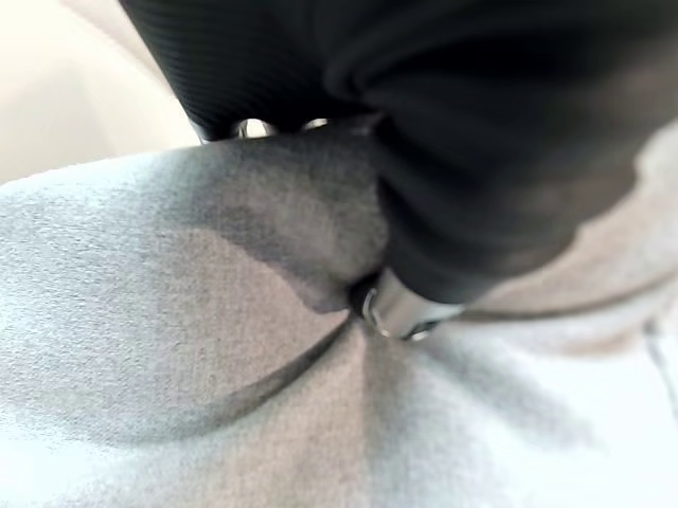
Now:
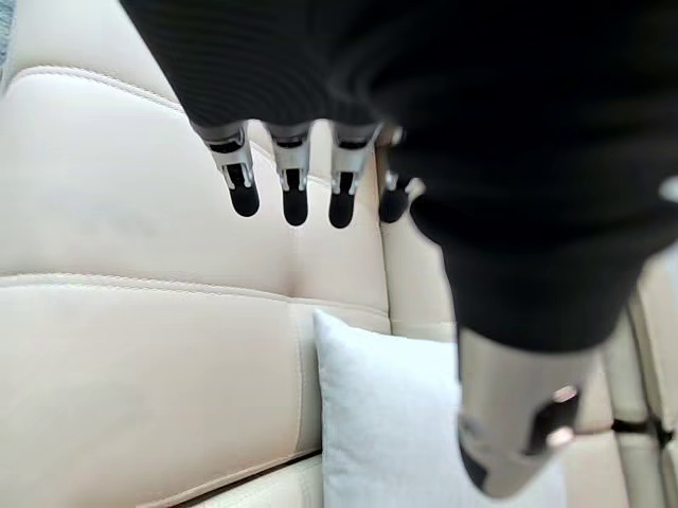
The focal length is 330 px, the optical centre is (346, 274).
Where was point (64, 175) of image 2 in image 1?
out of view
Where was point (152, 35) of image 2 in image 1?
on the gripper
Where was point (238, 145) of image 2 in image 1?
on the gripper
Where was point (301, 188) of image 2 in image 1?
moved
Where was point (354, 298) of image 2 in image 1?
hidden
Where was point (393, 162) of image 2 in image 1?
on the gripper
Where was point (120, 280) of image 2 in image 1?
out of view
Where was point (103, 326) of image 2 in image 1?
out of view
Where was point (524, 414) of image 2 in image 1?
on the gripper
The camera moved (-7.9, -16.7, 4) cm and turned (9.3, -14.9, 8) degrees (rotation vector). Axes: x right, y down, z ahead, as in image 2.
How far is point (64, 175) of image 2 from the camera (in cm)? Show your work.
Same point in image 1: out of view, so can't triangulate
Depth ≈ 25.9 cm
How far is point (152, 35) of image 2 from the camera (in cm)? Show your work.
Same point in image 1: it moves with the camera, so can't triangulate
Depth ≈ 6.2 cm
